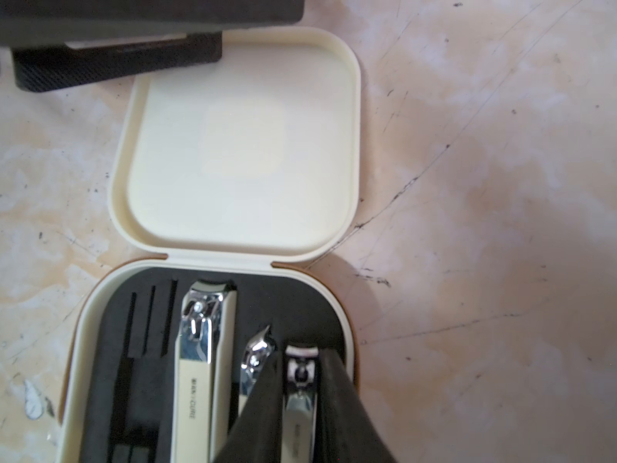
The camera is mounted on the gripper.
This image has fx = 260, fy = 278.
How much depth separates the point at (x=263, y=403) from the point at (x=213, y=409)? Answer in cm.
2.3

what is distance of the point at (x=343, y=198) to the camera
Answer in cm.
12.0

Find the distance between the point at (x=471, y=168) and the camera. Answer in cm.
12.5

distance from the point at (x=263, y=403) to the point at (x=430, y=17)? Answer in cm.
17.7

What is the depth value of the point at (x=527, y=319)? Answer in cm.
11.6

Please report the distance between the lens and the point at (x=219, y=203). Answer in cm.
11.8

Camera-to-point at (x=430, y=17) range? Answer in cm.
13.6

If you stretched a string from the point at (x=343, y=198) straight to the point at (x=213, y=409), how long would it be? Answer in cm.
9.3

